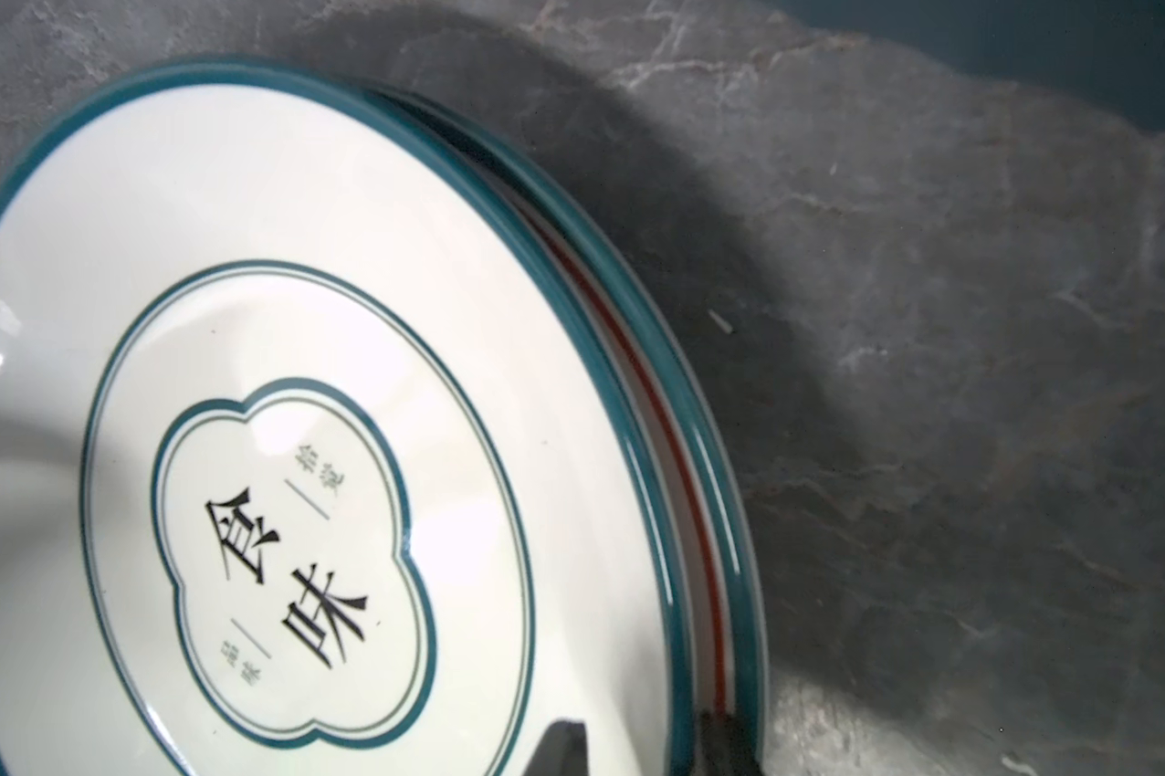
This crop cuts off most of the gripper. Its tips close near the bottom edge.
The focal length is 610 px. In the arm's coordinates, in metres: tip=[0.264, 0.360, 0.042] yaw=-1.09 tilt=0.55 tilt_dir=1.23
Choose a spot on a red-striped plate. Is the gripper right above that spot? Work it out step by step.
Red-striped plate: at (716, 610)
Where the gripper would land: (641, 723)
Gap right in the image ≈ 0.013 m
Gap up in the image ≈ 0.020 m
Image right, in the arm's axes = (cos(yaw), sin(yaw)) = (cos(-1.09), sin(-1.09)) = (0.462, -0.887)
Image up, in the arm's axes = (-sin(yaw), cos(yaw)) = (0.887, 0.462)
Move = gap right * image right + gap up * image up = 0.013 * (0.462, -0.887) + 0.020 * (0.887, 0.462) = (0.024, -0.002) m
New position = tip + move = (0.264, 0.360) + (0.024, -0.002) = (0.288, 0.358) m
Distance to move = sqrt(0.024^2 + (-0.002)^2) = 0.024 m
Lined up (within 0.02 m)? 0.024 >= 0.02, so no
